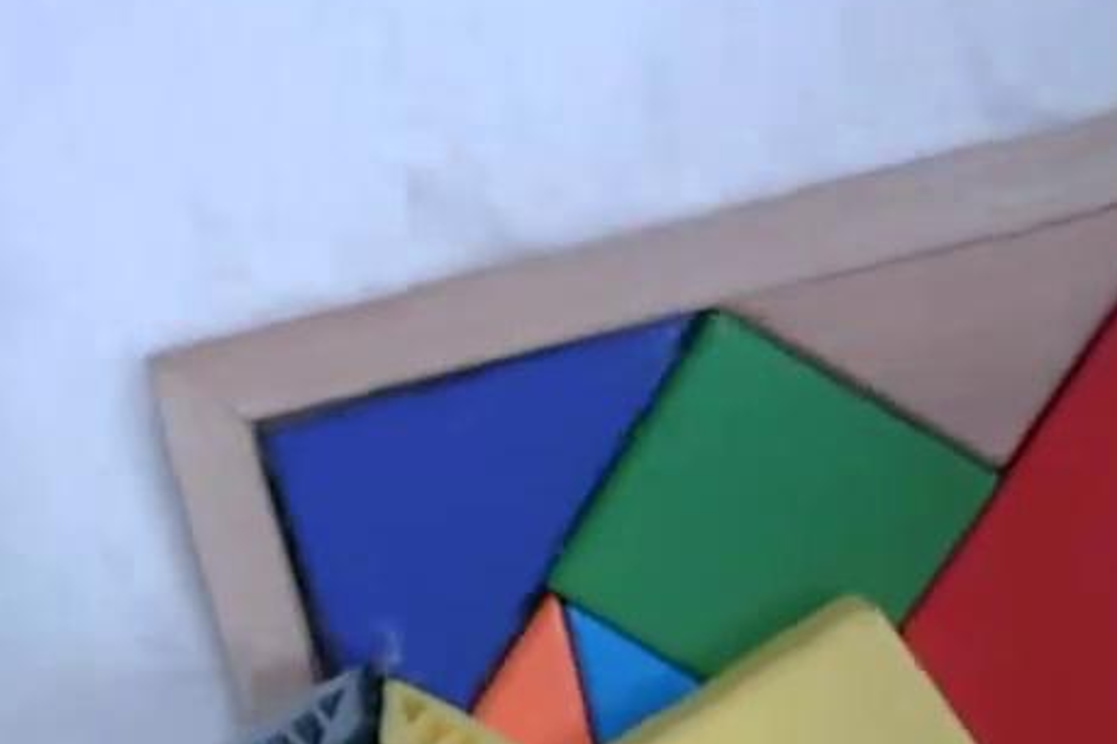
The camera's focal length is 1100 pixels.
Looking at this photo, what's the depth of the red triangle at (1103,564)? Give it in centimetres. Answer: 11.7 cm.
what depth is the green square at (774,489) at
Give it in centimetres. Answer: 11.7 cm.
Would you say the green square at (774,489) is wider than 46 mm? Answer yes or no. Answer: No.
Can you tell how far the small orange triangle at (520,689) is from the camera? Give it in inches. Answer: 4.8 in.
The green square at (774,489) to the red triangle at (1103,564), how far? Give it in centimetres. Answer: 3.6 cm.
